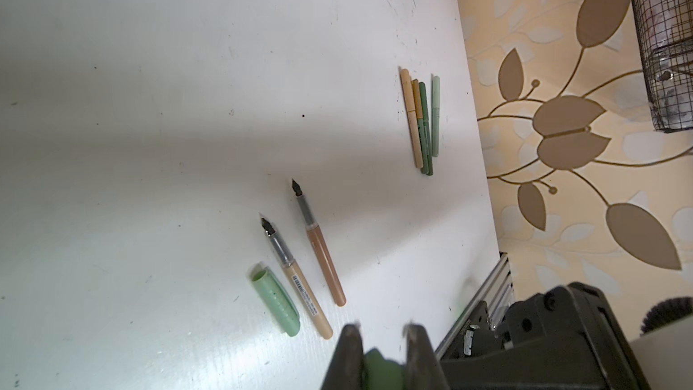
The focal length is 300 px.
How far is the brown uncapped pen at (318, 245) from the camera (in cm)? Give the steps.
Real span ≈ 12.4 cm
Endpoints: (294, 181), (342, 305)
Span in pixels = √((342 - 294)² + (305 - 181)²) = 133 px
Distance = focal length · real span / span in pixels = 300 · 12.4 / 133 = 28.0 cm
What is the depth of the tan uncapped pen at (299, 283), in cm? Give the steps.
Real span ≈ 12.6 cm
Endpoints: (262, 215), (329, 339)
Span in pixels = √((329 - 262)² + (339 - 215)²) = 141 px
Distance = focal length · real span / span in pixels = 300 · 12.6 / 141 = 26.8 cm
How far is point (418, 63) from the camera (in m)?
0.50
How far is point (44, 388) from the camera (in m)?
0.14
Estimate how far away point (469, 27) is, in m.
0.76
